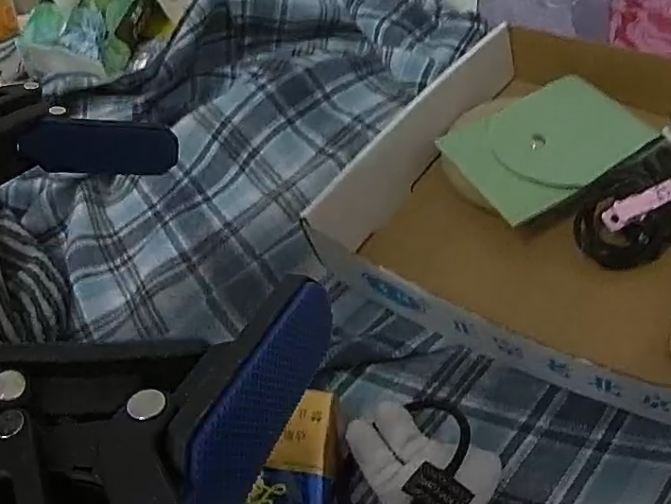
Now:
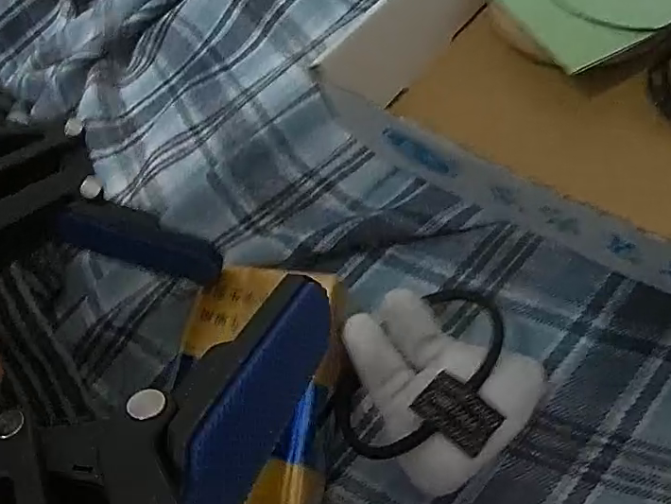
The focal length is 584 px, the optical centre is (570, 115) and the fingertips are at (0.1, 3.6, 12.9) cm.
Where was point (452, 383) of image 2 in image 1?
[433, 470]
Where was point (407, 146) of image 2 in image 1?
[382, 287]
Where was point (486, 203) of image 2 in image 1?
[446, 332]
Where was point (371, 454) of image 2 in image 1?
out of view
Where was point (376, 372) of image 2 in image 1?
[372, 463]
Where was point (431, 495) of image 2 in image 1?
out of view
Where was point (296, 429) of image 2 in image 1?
out of view
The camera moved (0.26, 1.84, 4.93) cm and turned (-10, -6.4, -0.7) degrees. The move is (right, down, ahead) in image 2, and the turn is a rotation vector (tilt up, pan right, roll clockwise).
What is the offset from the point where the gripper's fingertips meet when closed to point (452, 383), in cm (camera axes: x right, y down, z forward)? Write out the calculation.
Match in image 1: (433, 470)
Lens distortion: too large to triangulate
Estimated depth ~ 12.9 cm
Right of the camera ~ -2.9 cm
Down from the camera ~ 6.5 cm
From the fingertips = (right, down, depth) - fingertips = (-2.9, 6.5, 12.9) - (0.1, 3.6, 12.9) = (-3.0, 2.9, 0.0) cm
Between the fingers? no
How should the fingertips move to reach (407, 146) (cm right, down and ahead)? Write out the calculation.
Match in image 1: (382, 287)
Lens distortion: too large to triangulate
Estimated depth ~ 18.5 cm
Right of the camera = (x - centre x) * depth / focal length = (407 - 570) * 18.5 / 584 = -5.2 cm
Down from the camera = (y - centre y) * depth / focal length = (146 - 115) * 18.5 / 584 = 1.0 cm
From the fingertips = (right, down, depth) - fingertips = (-5.2, 1.0, 18.5) - (0.1, 3.6, 12.9) = (-5.3, -2.6, 5.6) cm
Between the fingers? no
